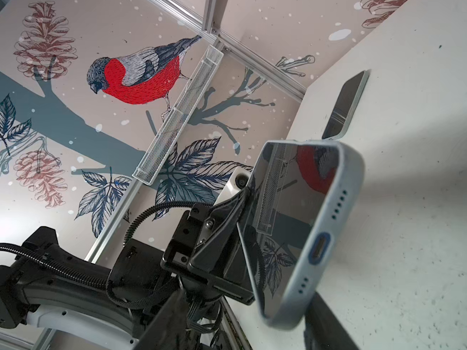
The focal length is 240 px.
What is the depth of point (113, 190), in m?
0.731
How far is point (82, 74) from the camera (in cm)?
75.1
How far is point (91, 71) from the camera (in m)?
0.759
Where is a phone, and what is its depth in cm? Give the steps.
Pixel: (306, 176)
Edges: (255, 297), (323, 140)
Size in the image = √((323 − 255)² + (297 − 140)²) = 171 px
Physical size ≈ 7.6 cm
Depth = focal length × physical size / size in the image = 240 × 7.6 / 171 = 10.7 cm
